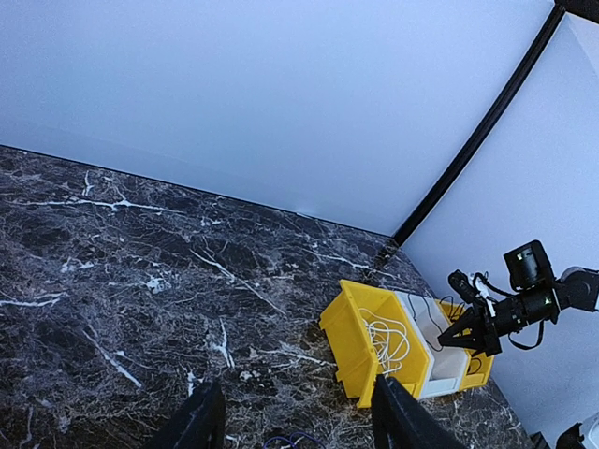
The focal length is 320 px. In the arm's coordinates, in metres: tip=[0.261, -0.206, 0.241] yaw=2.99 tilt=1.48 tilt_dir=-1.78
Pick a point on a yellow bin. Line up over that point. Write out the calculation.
Yellow bin: pixel (342, 320)
Going straight down, the gripper lands: below the picture
Offset right in the picture ≈ 0.178 m
Offset up in the picture ≈ 0.260 m
Picture right, in the arm's axes = (cos(yaw), sin(yaw)) = (cos(2.99), sin(2.99)) = (-0.989, 0.151)
Picture up, in the arm's axes = (-sin(yaw), cos(yaw)) = (-0.151, -0.989)
Move = offset right × picture right + offset up × picture up = 0.178 × (-0.989, 0.151) + 0.260 × (-0.151, -0.989) = (-0.215, -0.230) m
New position = tip + move = (0.261, -0.206) + (-0.215, -0.230) = (0.046, -0.436) m
Length of the move = √((-0.215)² + (-0.230)²) = 0.315 m
Lined up already (within 0.02 m)? 0.315 ≥ 0.02, so no
